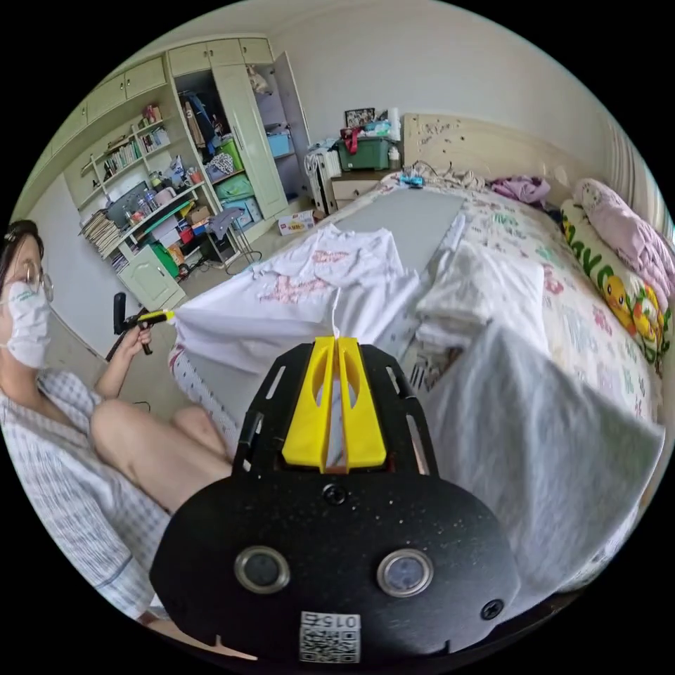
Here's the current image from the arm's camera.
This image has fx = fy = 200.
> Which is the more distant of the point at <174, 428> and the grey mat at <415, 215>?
The grey mat at <415, 215>
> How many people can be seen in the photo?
One
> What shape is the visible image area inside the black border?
Roughly circular
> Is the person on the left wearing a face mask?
Yes
